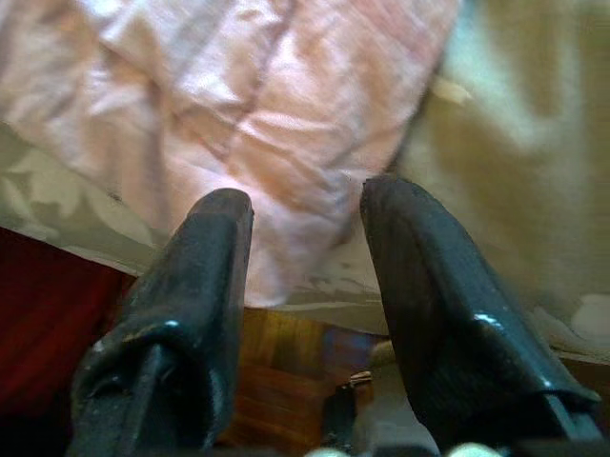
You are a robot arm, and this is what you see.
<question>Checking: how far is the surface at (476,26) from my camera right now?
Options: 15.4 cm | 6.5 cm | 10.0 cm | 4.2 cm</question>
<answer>10.0 cm</answer>
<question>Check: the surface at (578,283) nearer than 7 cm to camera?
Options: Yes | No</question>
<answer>No</answer>
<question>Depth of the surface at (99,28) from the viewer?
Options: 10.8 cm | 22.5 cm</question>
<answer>10.8 cm</answer>
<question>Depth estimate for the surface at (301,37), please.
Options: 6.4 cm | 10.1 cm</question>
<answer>10.1 cm</answer>
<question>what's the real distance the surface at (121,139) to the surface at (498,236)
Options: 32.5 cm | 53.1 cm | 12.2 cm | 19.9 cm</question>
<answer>12.2 cm</answer>
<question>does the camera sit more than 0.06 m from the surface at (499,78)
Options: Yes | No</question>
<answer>Yes</answer>
